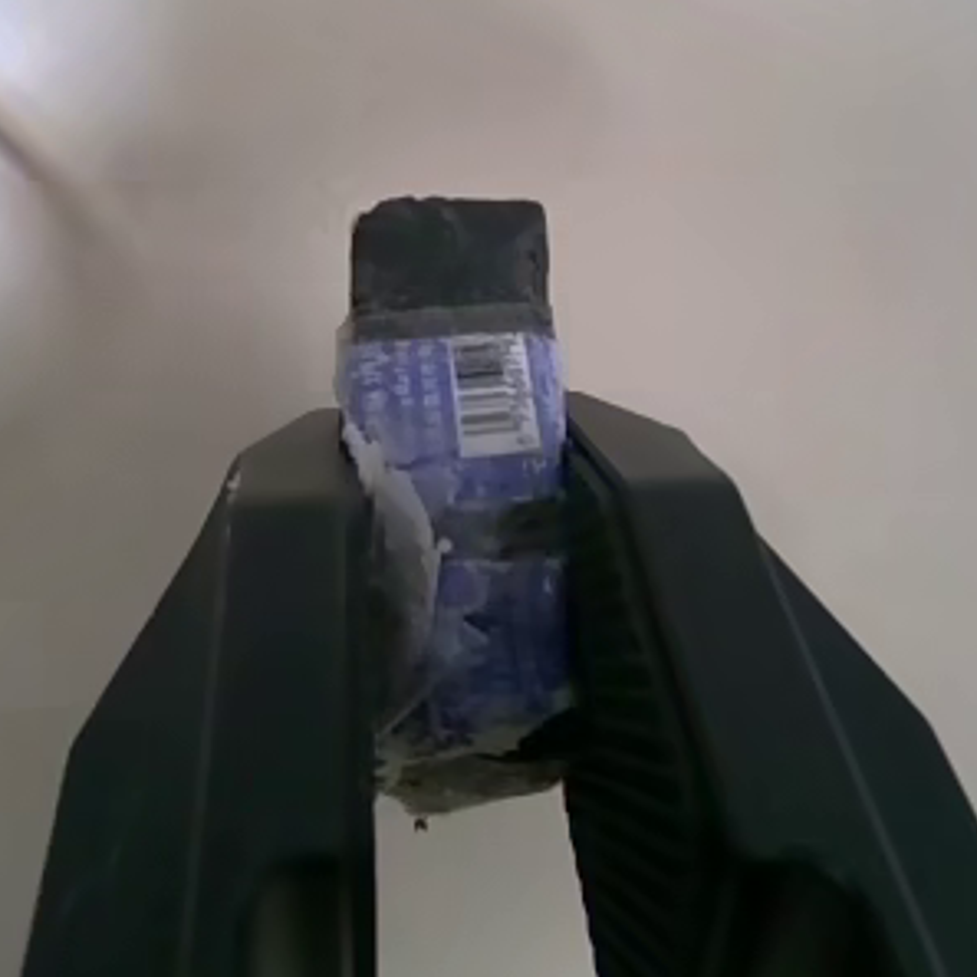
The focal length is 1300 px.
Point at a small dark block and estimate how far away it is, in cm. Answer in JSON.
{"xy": [449, 518], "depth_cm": 8.3}
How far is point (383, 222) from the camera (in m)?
0.097
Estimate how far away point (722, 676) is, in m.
0.064
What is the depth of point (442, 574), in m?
0.081
